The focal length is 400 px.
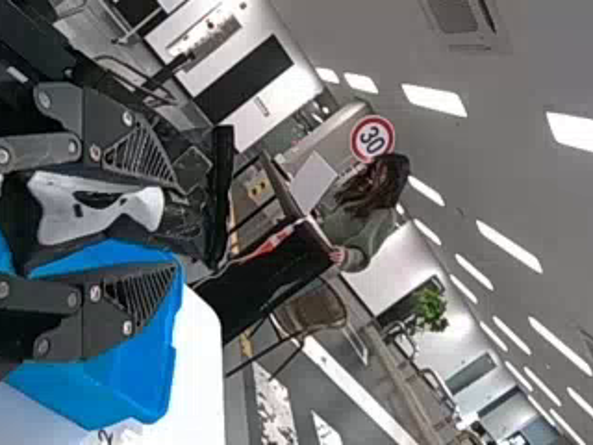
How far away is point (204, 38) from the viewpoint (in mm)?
6515

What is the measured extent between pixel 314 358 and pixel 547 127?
3.021m

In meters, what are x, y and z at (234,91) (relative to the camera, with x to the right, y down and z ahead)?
(-1.046, -2.211, 6.795)

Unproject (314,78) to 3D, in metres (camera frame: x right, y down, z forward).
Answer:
(0.311, -2.530, 7.049)

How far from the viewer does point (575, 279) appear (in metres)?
3.964

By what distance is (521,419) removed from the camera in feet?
21.647

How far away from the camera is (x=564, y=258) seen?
3913 mm

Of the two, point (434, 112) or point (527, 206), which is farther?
point (434, 112)

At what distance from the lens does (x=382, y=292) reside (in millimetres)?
6817

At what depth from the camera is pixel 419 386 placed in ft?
21.582

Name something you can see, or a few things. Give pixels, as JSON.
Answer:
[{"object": "package", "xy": [86, 210]}]

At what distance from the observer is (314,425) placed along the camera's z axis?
3065mm

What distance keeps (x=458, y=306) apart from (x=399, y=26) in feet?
15.762

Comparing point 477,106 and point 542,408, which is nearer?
point 477,106

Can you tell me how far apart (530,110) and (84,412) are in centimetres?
347.6

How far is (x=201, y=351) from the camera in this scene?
71.2 centimetres

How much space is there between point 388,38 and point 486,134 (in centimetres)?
151.5

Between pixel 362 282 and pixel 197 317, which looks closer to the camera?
pixel 197 317
